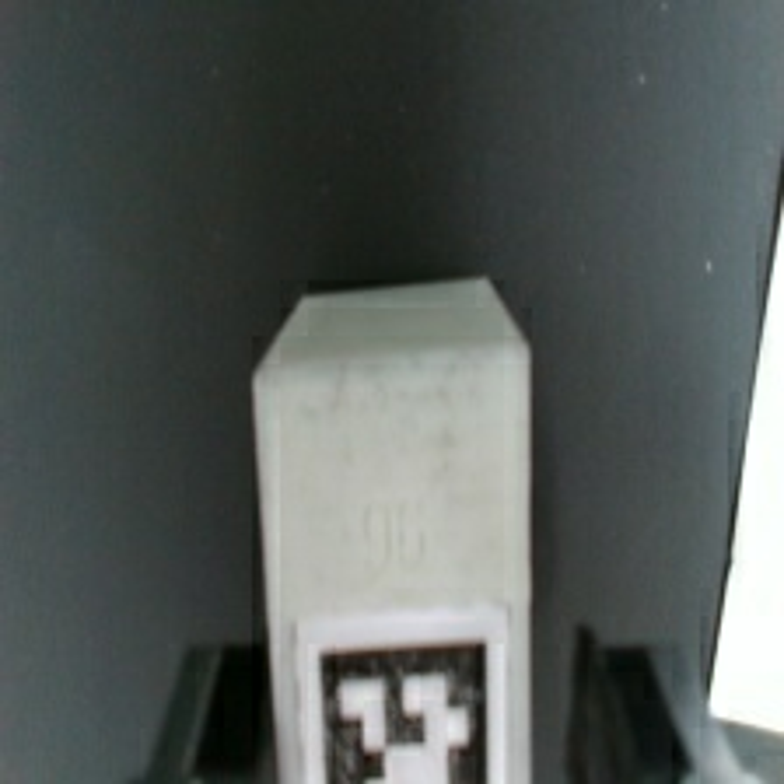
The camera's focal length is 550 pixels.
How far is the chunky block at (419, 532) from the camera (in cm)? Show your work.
Physical size ≈ 3.0 cm
Edges: (262, 535), (525, 531)
Apparent size = sqrt((525 - 262)^2 + (535 - 531)^2) = 263 px
Depth = focal length * physical size / apparent size = 550 * 3.0 / 263 = 6.3 cm
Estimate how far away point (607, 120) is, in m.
0.088
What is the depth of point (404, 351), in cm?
6.2
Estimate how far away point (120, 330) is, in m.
0.094
